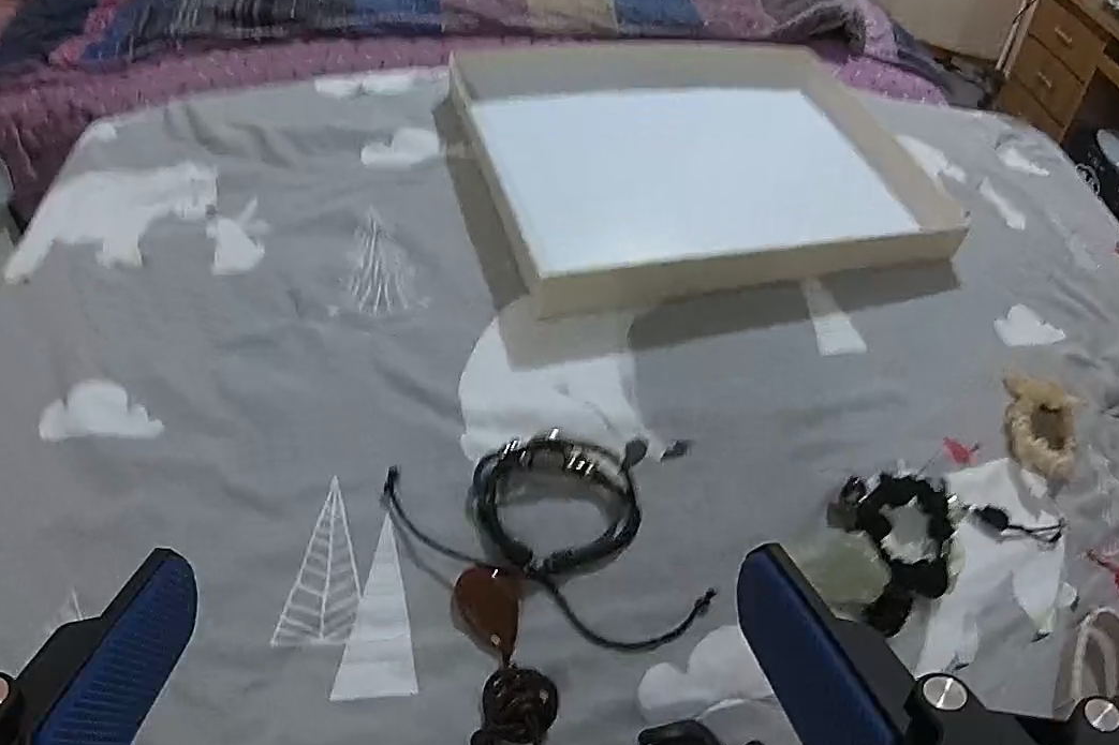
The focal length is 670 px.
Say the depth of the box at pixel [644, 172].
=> It's about 0.427m away.
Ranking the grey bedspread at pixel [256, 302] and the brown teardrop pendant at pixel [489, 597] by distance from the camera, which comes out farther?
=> The grey bedspread, I'd say.
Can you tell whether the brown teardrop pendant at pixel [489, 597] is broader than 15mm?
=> Yes.
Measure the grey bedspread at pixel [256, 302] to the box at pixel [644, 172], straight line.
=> Close to 0.267m.
